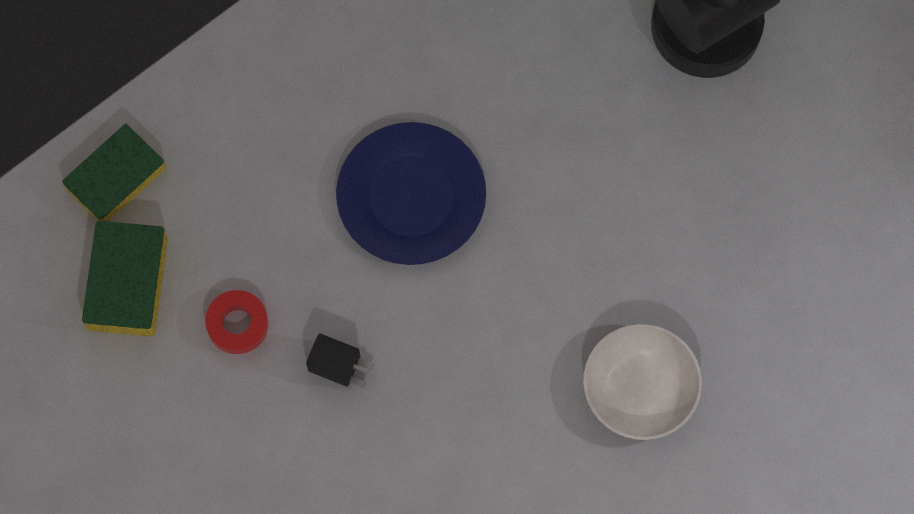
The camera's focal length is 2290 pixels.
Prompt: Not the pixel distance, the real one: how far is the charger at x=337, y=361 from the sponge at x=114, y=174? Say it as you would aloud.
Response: thirty-three centimetres

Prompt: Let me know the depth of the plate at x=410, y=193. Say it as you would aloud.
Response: two hundred fifty-two centimetres

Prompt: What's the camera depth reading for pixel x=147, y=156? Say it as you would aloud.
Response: two hundred fifty-one centimetres

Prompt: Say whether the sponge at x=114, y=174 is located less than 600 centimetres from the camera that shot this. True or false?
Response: true

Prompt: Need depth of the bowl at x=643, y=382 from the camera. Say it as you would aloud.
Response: two hundred forty-six centimetres

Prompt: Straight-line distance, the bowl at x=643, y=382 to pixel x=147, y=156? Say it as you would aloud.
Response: fifty-nine centimetres

